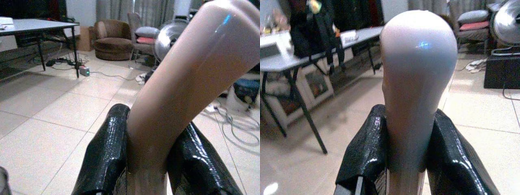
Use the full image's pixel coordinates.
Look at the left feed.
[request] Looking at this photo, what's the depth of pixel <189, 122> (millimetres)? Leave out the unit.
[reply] 64
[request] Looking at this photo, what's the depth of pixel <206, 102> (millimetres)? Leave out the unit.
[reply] 62
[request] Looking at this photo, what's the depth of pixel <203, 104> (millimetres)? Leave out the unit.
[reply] 62
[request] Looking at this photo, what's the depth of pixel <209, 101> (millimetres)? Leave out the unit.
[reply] 62
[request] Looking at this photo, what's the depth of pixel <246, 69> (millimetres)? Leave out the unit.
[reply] 66
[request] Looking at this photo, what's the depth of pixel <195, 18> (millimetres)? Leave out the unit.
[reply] 65
